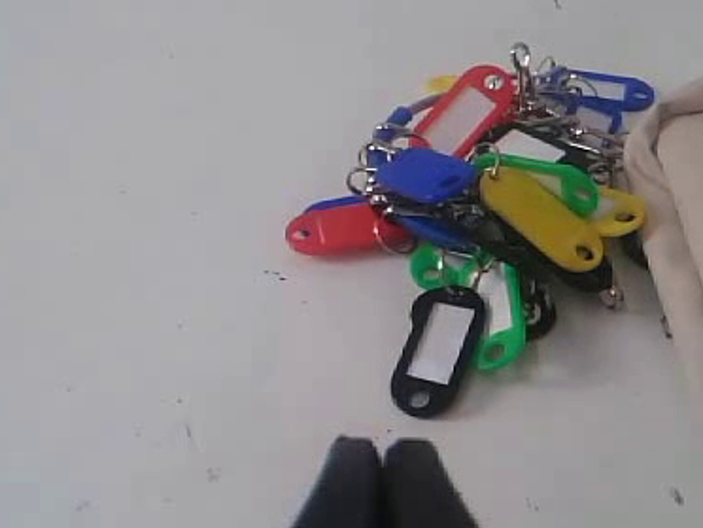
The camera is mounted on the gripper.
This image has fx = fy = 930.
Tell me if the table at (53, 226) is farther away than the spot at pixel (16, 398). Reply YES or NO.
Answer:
YES.
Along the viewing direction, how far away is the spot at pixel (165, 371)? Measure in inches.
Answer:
11.1 inches.
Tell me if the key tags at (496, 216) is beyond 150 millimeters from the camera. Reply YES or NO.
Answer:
YES.
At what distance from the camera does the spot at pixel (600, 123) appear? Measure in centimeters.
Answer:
35.3 centimeters.
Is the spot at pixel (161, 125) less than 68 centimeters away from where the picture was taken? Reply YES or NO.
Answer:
YES.
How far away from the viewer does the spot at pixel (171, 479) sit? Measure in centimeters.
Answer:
25.4 centimeters.
